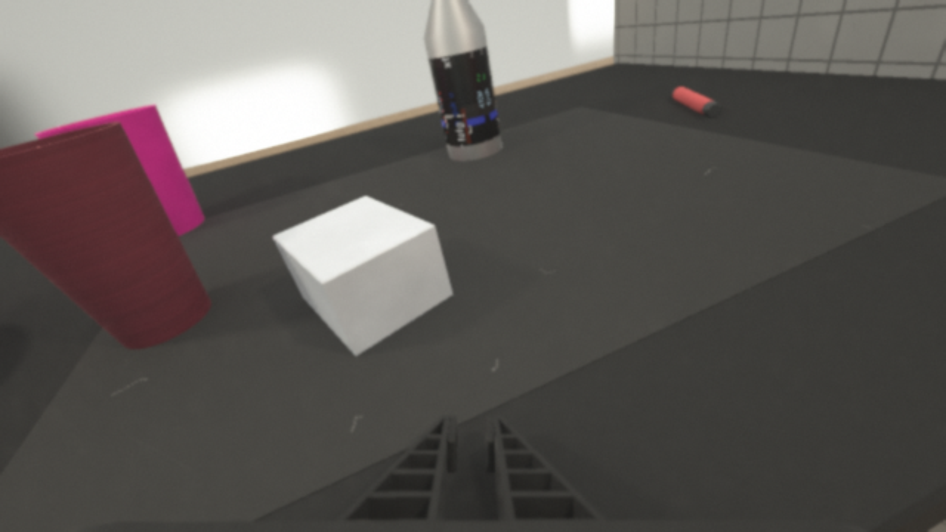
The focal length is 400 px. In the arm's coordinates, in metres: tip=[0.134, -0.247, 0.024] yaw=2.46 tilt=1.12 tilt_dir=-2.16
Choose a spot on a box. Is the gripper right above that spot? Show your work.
Box: pixel (365, 269)
Going straight down, the gripper lands at: (476, 447)
Gap right in the picture ≈ -0.042 m
Gap up in the picture ≈ 0.068 m
Picture right, in the arm's axes = (cos(yaw), sin(yaw)) = (cos(2.46), sin(2.46)) = (-0.777, 0.630)
Picture up, in the arm's axes = (-sin(yaw), cos(yaw)) = (-0.630, -0.777)
Move = gap right · picture right + gap up · picture up = -0.042 · (-0.777, 0.630) + 0.068 · (-0.630, -0.777) = (-0.010, -0.079) m
New position = tip + move = (0.134, -0.247) + (-0.010, -0.079) = (0.124, -0.326) m
Length of the move = √((-0.010)² + (-0.079)²) = 0.080 m
Lined up (within 0.02 m)? 0.080 ≥ 0.02, so no
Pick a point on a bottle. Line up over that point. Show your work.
Bottle: pixel (461, 80)
Going straight down, the gripper lands at: (476, 447)
Gap right in the picture ≈ 0.005 m (measured in the arm's xy plane; from this camera angle, the point appears left of the landing spot)
Gap up in the picture ≈ 0.327 m
Picture right, in the arm's axes = (cos(yaw), sin(yaw)) = (cos(2.46), sin(2.46)) = (-0.777, 0.630)
Picture up, in the arm's axes = (-sin(yaw), cos(yaw)) = (-0.630, -0.777)
Move = gap right · picture right + gap up · picture up = 0.005 · (-0.777, 0.630) + 0.327 · (-0.630, -0.777) = (-0.210, -0.251) m
New position = tip + move = (0.134, -0.247) + (-0.210, -0.251) = (-0.076, -0.498) m
Length of the move = √((-0.210)² + (-0.251)²) = 0.327 m
Lined up before the move (within 0.02 m)? 0.327 ≥ 0.02, so no
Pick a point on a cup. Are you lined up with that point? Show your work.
Cup: pixel (101, 234)
Going straight down, the gripper lands at: (476, 447)
Gap right in the picture ≈ -0.174 m
Gap up in the picture ≈ 0.092 m
Picture right, in the arm's axes = (cos(yaw), sin(yaw)) = (cos(2.46), sin(2.46)) = (-0.777, 0.630)
Picture up, in the arm's axes = (-sin(yaw), cos(yaw)) = (-0.630, -0.777)
Move = gap right · picture right + gap up · picture up = -0.174 · (-0.777, 0.630) + 0.092 · (-0.630, -0.777) = (0.077, -0.181) m
New position = tip + move = (0.134, -0.247) + (0.077, -0.181) = (0.211, -0.428) m
Length of the move = √(0.077² + (-0.181)²) = 0.197 m
Lined up (within 0.02 m)? 0.197 ≥ 0.02, so no
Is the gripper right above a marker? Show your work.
Marker: pixel (696, 102)
Going straight down, the gripper lands at: (476, 447)
Gap right in the picture ≈ 0.234 m
Gap up in the picture ≈ 0.345 m
Picture right, in the arm's axes = (cos(yaw), sin(yaw)) = (cos(2.46), sin(2.46)) = (-0.777, 0.630)
Picture up, in the arm's axes = (-sin(yaw), cos(yaw)) = (-0.630, -0.777)
Move = gap right · picture right + gap up · picture up = 0.234 · (-0.777, 0.630) + 0.345 · (-0.630, -0.777) = (-0.399, -0.121) m
New position = tip + move = (0.134, -0.247) + (-0.399, -0.121) = (-0.265, -0.368) m
Length of the move = √((-0.399)² + (-0.121)²) = 0.417 m
Lined up (within 0.02 m)? 0.417 ≥ 0.02, so no
